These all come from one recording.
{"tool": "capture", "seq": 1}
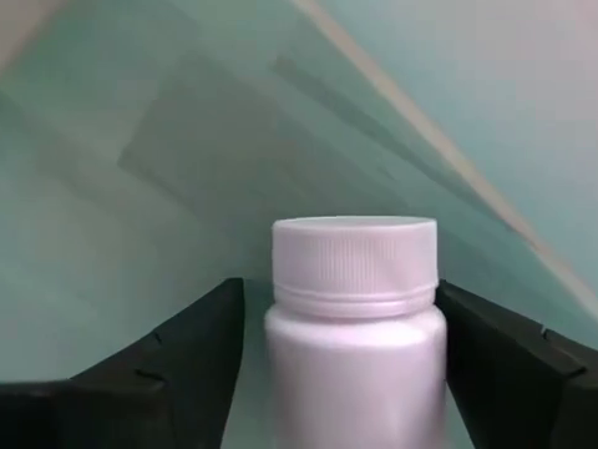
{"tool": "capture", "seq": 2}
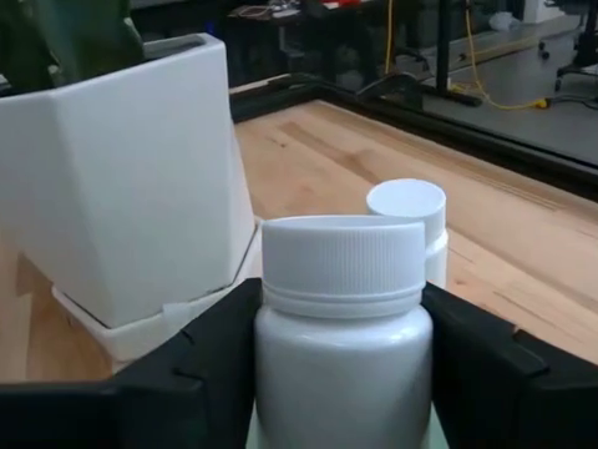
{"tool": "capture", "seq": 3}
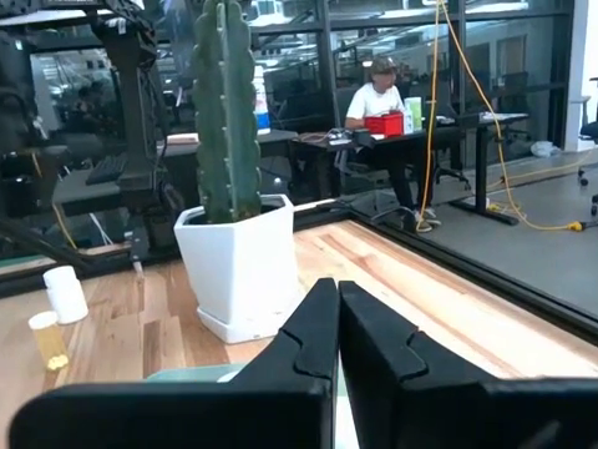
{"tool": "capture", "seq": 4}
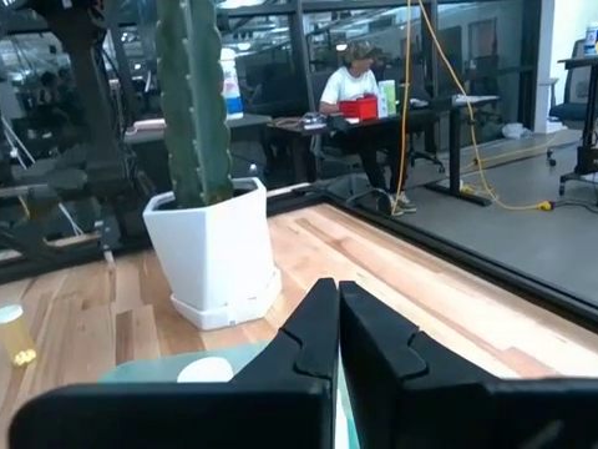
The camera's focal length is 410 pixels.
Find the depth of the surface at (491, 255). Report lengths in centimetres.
236.4 centimeters

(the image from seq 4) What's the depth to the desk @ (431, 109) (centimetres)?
282.5 centimeters

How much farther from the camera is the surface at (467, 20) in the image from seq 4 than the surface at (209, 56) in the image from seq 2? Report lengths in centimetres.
380.9 centimeters

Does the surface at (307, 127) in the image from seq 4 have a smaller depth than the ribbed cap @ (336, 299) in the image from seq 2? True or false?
False

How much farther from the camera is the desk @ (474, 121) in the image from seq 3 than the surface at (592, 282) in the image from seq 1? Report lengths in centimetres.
270.8 centimeters

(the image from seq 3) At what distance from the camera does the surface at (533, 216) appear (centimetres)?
308.0 centimeters

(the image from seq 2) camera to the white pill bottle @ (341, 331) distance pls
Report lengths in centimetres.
7.8 centimeters

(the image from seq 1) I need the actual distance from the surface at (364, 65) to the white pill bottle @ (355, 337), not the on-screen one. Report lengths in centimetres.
6.8 centimeters

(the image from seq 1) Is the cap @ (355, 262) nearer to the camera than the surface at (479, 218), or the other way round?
The cap @ (355, 262)

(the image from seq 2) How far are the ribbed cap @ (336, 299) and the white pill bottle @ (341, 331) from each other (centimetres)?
0.6 centimeters

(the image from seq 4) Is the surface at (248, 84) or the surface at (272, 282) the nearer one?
The surface at (272, 282)

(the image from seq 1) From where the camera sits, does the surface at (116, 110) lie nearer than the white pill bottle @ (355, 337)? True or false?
False

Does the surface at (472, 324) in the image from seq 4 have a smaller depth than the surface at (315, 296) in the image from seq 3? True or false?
False

